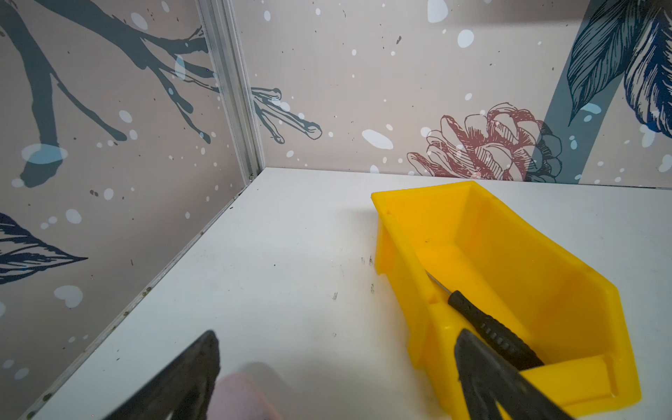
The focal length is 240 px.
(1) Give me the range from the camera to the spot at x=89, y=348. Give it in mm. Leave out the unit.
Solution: 263
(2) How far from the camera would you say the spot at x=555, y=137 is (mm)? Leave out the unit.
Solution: 410
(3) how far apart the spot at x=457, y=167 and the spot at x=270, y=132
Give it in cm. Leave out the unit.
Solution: 38.8
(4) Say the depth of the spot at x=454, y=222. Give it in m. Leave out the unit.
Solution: 0.274
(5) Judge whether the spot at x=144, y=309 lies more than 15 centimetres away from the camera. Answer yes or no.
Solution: yes
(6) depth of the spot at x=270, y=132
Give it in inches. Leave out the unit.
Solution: 19.8
